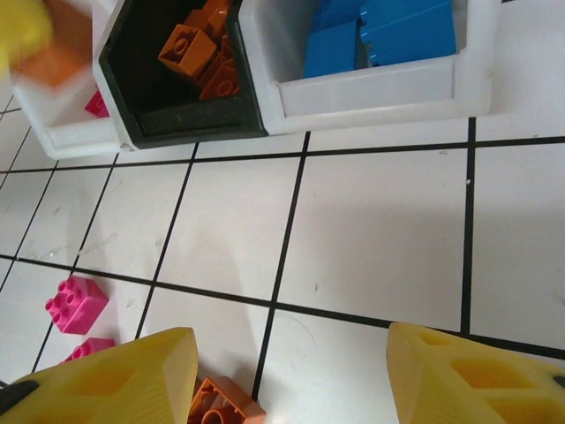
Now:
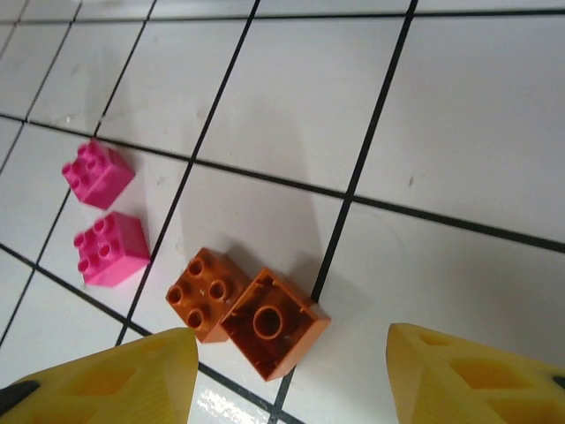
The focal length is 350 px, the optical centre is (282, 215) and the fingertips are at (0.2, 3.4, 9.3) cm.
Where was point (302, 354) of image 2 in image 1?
out of view
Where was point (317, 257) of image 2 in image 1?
[253, 359]
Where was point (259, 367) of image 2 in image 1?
out of view
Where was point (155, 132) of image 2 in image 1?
[123, 261]
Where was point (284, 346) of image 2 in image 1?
out of view
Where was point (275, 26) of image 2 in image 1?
[210, 166]
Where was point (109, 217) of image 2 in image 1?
[86, 344]
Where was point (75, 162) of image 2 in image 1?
[56, 297]
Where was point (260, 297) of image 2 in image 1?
[206, 402]
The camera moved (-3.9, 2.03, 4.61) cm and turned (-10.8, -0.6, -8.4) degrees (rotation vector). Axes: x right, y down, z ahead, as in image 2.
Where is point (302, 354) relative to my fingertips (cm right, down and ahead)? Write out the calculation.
Match in image 1: out of view, so can't triangulate
Depth by eye ≈ 14.3 cm
Right of the camera = (x − centre x) × depth / focal length = (302 − 282) × 14.3 / 350 = 0.8 cm
Down from the camera = (y − centre y) × depth / focal length = (354 − 215) × 14.3 / 350 = 5.7 cm
Offset = (right, down, depth) − fingertips = (0.8, 5.7, 14.3) − (0.2, 3.4, 9.3) = (0.6, 2.3, 5.0) cm
Between the fingers? no
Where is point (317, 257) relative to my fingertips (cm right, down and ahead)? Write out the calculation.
Match in image 1: (253, 359)
Lens distortion: small
Without the rotation = (253, 359) rotated by (10.8, 0.6, 8.4) degrees = (243, 282)
Disparity in x = 243 − 317 = -74 px
Pixels from centre = 243 − 282 = -39 px
Depth = (focal length × move right − pixels from centre × move ahead) / disparity = (350 × (-3.9) − (-39) × 4.61) / (-74) = (-1365 − (-179.79)) / (-74) = -1185.21 / (-74) = 16.0 cm
Right of the camera = (x − centre x) × depth / focal length = (317 − 282) × 16.0 / 350 = 1.6 cm
Down from the camera = (y − centre y) × depth / focal length = (257 − 215) × 16.0 / 350 = 1.9 cm
Offset = (right, down, depth) − fingertips = (1.6, 1.9, 16.0) − (0.2, 3.4, 9.3) = (1.4, -1.5, 6.7) cm
Between the fingers? no
